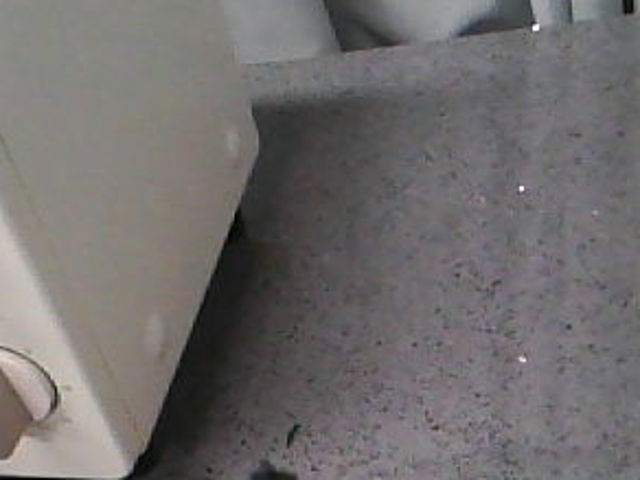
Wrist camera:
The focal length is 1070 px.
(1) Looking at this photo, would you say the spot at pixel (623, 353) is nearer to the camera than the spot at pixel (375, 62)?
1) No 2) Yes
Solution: 2) Yes
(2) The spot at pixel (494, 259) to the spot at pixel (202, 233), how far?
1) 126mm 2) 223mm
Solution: 1) 126mm
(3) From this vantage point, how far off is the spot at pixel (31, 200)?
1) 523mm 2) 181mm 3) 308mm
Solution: 3) 308mm
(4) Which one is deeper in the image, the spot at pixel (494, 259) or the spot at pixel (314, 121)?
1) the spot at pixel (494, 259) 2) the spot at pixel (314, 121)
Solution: 2) the spot at pixel (314, 121)
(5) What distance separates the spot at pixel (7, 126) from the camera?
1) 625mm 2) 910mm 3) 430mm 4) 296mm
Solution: 4) 296mm
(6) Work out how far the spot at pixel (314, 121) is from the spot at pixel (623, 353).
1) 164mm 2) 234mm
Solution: 2) 234mm
